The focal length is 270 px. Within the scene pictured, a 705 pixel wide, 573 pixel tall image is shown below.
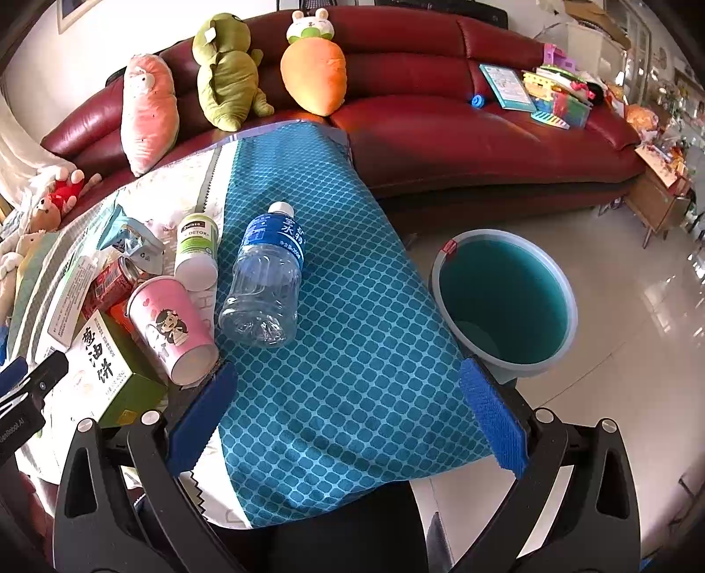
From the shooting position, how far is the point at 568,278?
81.4 cm

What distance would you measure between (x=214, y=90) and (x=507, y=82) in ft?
4.129

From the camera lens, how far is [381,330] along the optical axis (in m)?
0.235

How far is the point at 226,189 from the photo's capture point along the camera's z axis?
1.301 ft

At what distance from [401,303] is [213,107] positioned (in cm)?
88.4

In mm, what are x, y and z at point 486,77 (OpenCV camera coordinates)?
(646, -968, 865)

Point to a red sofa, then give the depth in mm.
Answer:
(485, 132), 643 mm

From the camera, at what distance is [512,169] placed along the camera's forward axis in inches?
25.46

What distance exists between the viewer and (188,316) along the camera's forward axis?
202mm

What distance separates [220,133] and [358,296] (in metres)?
0.828

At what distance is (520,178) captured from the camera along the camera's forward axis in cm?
67.1

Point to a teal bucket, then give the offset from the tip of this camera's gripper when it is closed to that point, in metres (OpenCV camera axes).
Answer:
(507,300), offset (0.301, -0.006, 0.323)

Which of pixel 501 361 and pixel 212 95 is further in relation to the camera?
pixel 212 95

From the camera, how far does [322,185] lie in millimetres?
369

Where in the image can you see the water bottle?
(269, 278)

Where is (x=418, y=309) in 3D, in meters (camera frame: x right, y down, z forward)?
(0.064, 0.023, 0.244)

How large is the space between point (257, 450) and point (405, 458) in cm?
11.8

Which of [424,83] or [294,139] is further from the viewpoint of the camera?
[424,83]

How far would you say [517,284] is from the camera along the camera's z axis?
1.350ft

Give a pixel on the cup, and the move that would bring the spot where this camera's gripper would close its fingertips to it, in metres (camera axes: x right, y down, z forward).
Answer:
(172, 326), offset (-0.144, -0.002, 0.055)

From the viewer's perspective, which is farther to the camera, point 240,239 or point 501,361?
point 240,239
